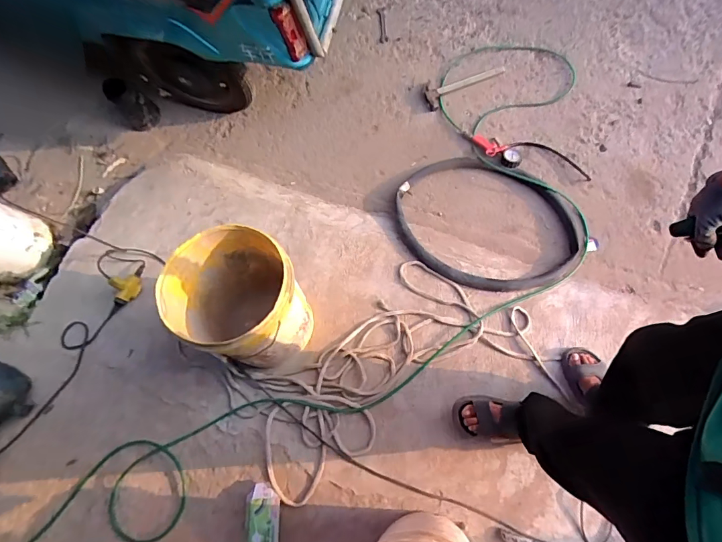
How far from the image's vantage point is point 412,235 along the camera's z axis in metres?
1.419

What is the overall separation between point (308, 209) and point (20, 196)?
113.1 cm

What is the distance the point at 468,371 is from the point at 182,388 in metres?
0.833

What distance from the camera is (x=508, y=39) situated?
1.664 metres

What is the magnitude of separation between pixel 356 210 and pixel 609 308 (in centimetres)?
91.9

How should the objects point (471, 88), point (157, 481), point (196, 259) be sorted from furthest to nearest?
1. point (471, 88)
2. point (157, 481)
3. point (196, 259)

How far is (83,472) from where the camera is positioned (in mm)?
1265

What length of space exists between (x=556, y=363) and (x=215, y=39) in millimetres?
1369

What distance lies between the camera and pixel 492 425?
1.059 meters

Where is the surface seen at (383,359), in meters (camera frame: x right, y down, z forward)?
(0.071, 0.264, 1.227)

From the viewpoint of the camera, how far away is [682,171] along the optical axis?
1.372 metres

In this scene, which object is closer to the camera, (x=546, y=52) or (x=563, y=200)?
(x=563, y=200)

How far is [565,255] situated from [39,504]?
1.735 metres

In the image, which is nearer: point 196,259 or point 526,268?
point 196,259

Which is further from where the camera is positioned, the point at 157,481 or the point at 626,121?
the point at 626,121

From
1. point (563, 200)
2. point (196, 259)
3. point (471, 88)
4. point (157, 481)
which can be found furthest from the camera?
point (471, 88)

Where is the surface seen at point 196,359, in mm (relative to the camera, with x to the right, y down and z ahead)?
(-475, 262, 1280)

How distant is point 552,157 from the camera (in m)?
1.461

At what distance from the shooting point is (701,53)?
151.5 centimetres

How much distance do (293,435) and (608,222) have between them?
1.243m

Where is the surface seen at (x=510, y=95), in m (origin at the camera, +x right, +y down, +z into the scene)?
(0.596, -0.695, 1.579)

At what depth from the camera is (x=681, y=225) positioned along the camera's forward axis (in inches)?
24.69

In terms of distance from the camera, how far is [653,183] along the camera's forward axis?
1.382 metres
